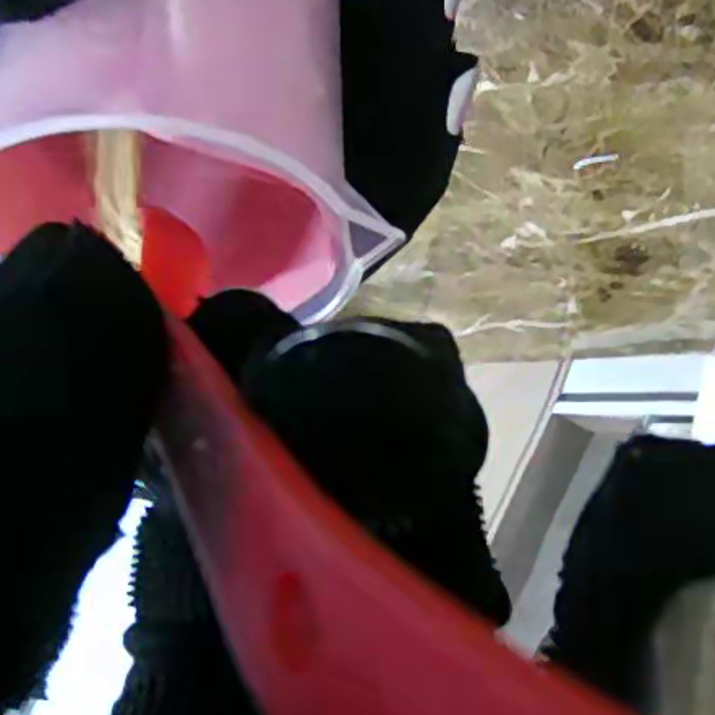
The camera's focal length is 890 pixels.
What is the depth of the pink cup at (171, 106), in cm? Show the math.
Real span ~ 6.0 cm
Endpoints: (56, 14), (368, 264)
Span in the image = sqrt((368 - 56)**2 + (264 - 14)**2) = 400 px
Distance from the camera = focal length * real span / span in the image = 890 * 6.0 / 400 = 13.3 cm
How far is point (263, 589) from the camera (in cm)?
7.1
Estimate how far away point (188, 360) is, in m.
0.092
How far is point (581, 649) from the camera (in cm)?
6.7
